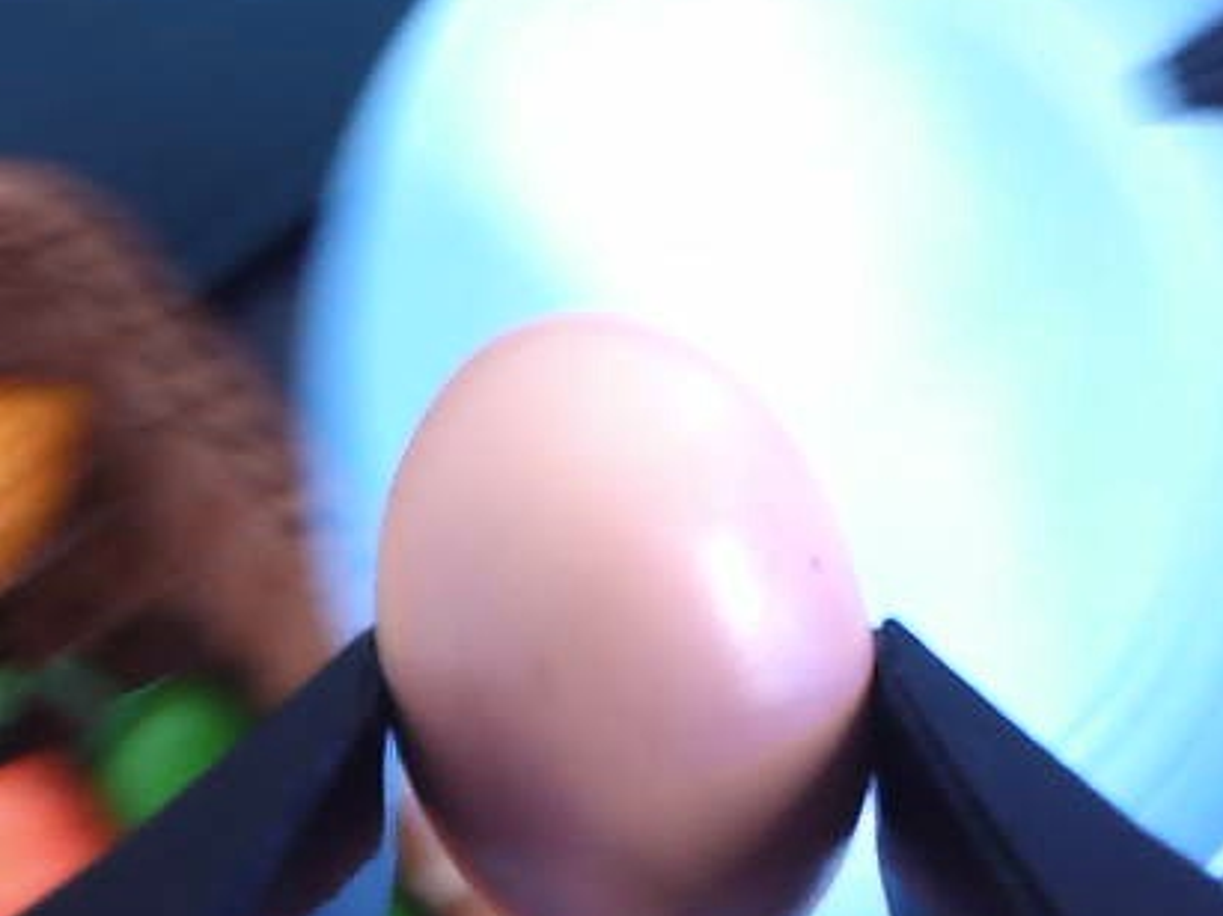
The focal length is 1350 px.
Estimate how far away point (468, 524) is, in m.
0.11
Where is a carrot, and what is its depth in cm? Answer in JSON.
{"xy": [16, 828], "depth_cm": 24.6}
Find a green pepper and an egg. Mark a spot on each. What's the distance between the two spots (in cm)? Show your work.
Green pepper: at (162, 730), depth ≈ 25.9 cm
Egg: at (626, 646), depth ≈ 9.9 cm
Difference across the image ≈ 10.6 cm
Depth difference = 25.9 − 9.9 = 16.0 cm
Distance = √(difference across the image² + depth difference²) = √(10.6² + 16.0²) = 19.2 cm
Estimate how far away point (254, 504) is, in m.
0.25
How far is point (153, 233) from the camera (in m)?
0.33
